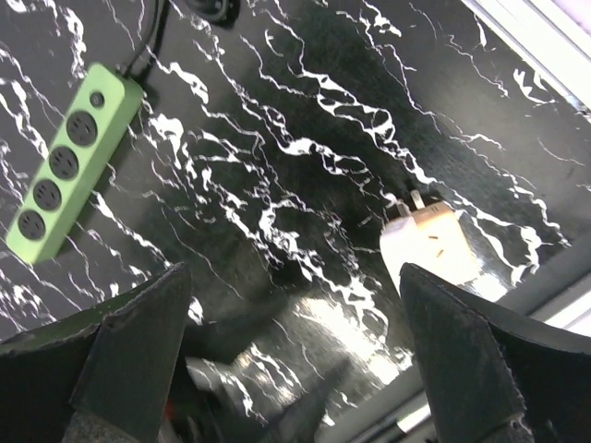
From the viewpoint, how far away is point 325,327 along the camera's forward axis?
1.249 feet

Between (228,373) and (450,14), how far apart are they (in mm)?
424

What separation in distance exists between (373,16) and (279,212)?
196 mm

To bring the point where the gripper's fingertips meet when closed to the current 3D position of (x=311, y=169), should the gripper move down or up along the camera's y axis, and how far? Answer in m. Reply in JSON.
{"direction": "up", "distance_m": 0.073}

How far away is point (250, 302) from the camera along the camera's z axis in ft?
1.296

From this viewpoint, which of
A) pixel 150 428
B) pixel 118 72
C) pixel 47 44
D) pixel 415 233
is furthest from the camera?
pixel 47 44

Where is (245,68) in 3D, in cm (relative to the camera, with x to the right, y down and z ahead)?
(-5.2, -15.0, 34.4)

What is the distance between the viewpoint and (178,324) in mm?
134

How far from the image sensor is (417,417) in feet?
1.235

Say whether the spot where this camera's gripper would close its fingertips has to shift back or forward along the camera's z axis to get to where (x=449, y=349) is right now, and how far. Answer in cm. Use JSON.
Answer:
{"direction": "back", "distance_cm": 4.8}

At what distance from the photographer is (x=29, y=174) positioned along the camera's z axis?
1.409 ft

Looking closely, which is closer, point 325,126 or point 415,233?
point 415,233

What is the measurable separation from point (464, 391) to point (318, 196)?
271 millimetres

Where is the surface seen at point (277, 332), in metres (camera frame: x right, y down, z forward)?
(-0.024, 0.117, 0.395)

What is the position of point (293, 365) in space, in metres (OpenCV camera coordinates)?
(-0.007, 0.156, 0.399)

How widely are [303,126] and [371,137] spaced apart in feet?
0.213

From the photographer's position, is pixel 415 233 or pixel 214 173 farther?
pixel 214 173

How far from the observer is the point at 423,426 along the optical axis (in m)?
0.376

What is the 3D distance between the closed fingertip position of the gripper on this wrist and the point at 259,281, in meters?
0.245

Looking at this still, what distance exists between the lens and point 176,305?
13.2 cm

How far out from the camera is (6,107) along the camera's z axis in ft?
1.368

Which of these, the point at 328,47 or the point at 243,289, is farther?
the point at 243,289

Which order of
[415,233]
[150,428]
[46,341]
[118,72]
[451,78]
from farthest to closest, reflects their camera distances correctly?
1. [118,72]
2. [451,78]
3. [415,233]
4. [150,428]
5. [46,341]

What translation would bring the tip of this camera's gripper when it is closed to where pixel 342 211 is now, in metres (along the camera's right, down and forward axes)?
(0.043, -0.032, 0.202)

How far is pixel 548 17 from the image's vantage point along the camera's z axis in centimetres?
28.0

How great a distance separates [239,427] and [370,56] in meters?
0.304

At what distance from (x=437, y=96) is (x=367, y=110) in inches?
2.35
